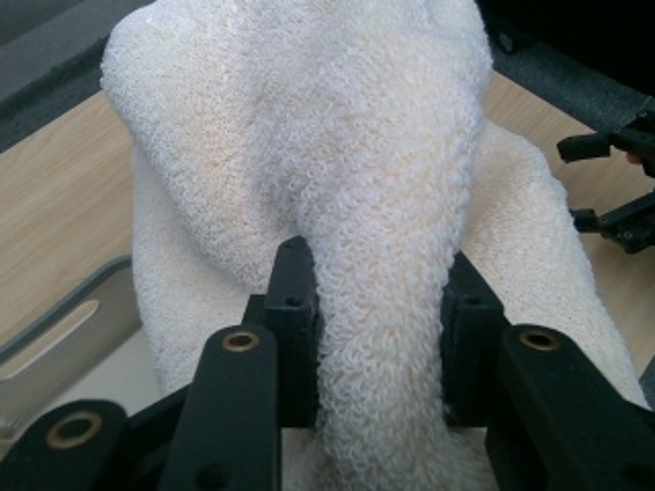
Which object has the greater depth, pixel (422, 228) or the tray at (17, 377)?
the tray at (17, 377)

How far from the tray at (17, 377) is the towel at (377, 205)? No need to be exact.
335 millimeters

Between the towel at (377, 205) and pixel (37, 121), which is at greater depth?
pixel (37, 121)

How far from the camera would you say pixel (459, 424) is? No need to be exact.
83 millimeters

How far is pixel (527, 56) from me, looking through this camera? No need to be exact.
1452 millimeters

pixel (238, 86) or pixel (56, 35) nearer to camera
pixel (238, 86)

Distance of pixel (516, 238) from camera < 190 millimeters?
yes

